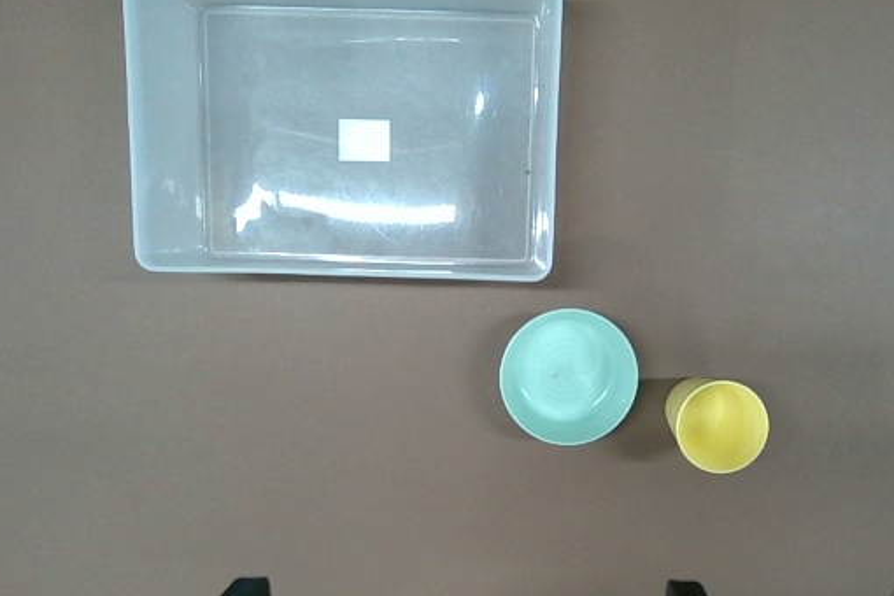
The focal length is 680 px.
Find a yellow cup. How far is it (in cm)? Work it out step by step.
Position in the image: (717, 418)
Edge pixels: (670, 425), (768, 425)
Span in the image = 768 - 670 = 98 px
Physical span ≈ 8.0 cm
Distance from the camera = focal length * physical span / span in the image = 680 * 8.0 / 98 = 55.5 cm
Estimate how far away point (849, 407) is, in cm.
63.5
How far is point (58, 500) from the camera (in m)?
0.64
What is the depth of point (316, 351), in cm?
62.5
